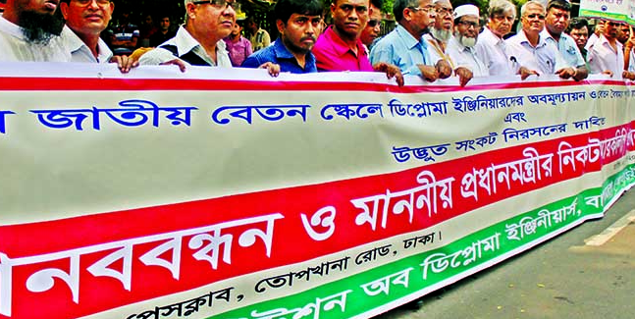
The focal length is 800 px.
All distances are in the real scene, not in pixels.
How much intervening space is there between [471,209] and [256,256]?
6.82 ft

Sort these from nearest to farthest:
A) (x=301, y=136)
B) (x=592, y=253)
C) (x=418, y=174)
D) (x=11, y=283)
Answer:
(x=11, y=283), (x=301, y=136), (x=418, y=174), (x=592, y=253)

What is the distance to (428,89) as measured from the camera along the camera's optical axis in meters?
4.87

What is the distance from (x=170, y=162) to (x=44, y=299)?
723 mm

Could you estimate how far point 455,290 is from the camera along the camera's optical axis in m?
5.04

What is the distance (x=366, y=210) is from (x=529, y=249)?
2.26 meters

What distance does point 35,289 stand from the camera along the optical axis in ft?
9.40

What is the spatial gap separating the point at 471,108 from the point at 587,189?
225 centimetres

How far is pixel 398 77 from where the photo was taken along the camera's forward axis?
14.8 feet

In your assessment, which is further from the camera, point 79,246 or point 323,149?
point 323,149

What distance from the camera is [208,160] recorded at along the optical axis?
11.1 ft

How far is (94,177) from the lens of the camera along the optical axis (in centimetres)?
302

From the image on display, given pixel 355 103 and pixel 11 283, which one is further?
pixel 355 103

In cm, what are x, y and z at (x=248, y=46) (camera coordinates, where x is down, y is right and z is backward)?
(-132, -80, -936)

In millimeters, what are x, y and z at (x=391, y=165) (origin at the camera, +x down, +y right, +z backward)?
(33, 411, -4443)

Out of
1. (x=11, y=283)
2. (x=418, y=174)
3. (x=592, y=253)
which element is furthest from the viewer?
(x=592, y=253)

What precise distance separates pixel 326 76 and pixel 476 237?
1837 millimetres

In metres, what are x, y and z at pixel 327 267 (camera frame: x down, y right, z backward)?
(0.54, 0.05, -4.00)

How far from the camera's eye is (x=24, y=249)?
283 cm

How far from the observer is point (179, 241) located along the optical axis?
329cm

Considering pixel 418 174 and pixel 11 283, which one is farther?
pixel 418 174

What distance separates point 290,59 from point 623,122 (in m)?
5.07

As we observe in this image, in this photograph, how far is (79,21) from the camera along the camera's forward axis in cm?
397
